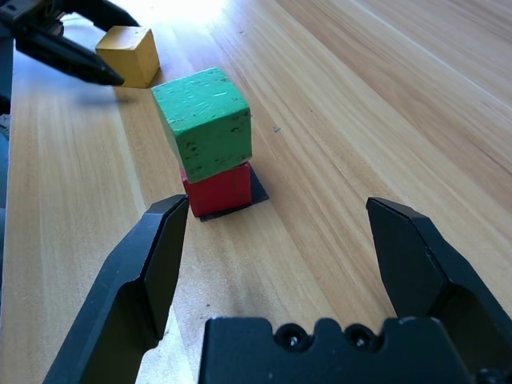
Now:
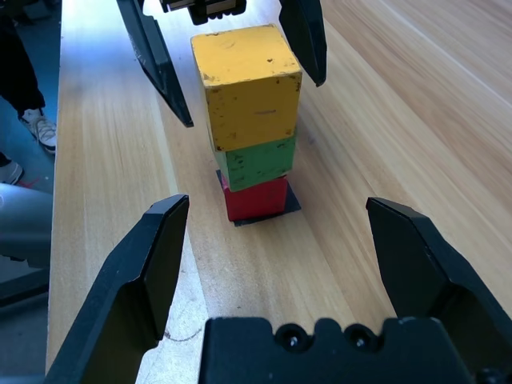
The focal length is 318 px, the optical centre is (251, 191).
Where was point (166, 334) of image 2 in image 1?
hidden
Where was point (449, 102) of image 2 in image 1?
[412, 83]
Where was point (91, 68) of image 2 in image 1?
[47, 73]
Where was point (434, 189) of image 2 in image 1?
[403, 168]
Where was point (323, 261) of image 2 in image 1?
[294, 249]
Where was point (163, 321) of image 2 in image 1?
on the gripper
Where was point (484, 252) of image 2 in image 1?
[456, 226]
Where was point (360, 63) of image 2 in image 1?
[323, 51]
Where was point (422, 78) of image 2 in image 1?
[385, 61]
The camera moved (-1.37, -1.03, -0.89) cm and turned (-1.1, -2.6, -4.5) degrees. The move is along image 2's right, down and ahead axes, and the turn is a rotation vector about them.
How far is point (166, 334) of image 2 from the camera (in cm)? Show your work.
Same point in image 1: hidden, so can't triangulate
Depth by eye ≈ 18.0 cm
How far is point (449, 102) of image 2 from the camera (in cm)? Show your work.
Same point in image 1: (412, 83)
Lens distortion: small
Without the rotation = (412, 83) rotated by (1.1, 2.6, 4.5) degrees = (440, 87)
Disparity in y = 87 - 102 = -15 px
Pixels from centre = 87 - 191 = -104 px
Depth = (focal length · move down - pixels from centre · move ahead) / disparity = (318 · (-1.03) - (-104) · (-0.89)) / (-15) = (-327.54 - 92.56) / (-15) = -420.1 / (-15) = 28.0 cm
